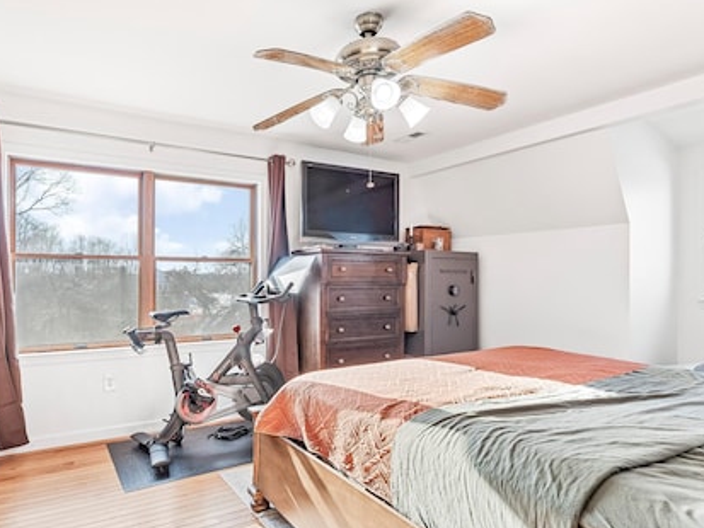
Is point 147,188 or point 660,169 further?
point 660,169

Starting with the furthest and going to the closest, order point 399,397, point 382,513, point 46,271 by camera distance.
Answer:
1. point 46,271
2. point 399,397
3. point 382,513

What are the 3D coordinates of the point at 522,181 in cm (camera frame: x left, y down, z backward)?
(-145, -73, -444)

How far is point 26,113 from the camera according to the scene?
2999 mm

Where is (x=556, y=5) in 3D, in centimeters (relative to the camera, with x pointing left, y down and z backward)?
(-90, -118, -234)

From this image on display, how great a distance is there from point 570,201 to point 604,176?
0.35 m

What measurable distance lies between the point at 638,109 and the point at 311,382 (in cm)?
294

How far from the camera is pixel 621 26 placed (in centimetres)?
257

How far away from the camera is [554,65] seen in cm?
300

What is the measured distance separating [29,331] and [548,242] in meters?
4.37

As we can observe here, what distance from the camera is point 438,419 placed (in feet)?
5.57

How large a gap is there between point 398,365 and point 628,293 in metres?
2.25

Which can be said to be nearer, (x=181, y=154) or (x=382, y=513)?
(x=382, y=513)

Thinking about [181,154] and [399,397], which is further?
[181,154]

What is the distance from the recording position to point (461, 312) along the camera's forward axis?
481 cm

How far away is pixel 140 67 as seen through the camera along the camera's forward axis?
2.66 m

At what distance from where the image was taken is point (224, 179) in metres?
3.98

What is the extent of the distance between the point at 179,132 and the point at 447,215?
289 centimetres

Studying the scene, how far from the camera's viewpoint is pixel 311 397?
2.16 m

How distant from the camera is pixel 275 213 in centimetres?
408

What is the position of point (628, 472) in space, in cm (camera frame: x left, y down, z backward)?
(-68, 53, -130)

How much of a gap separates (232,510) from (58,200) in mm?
2518

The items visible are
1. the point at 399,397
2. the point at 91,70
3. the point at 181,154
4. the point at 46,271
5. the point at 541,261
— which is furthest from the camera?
the point at 541,261
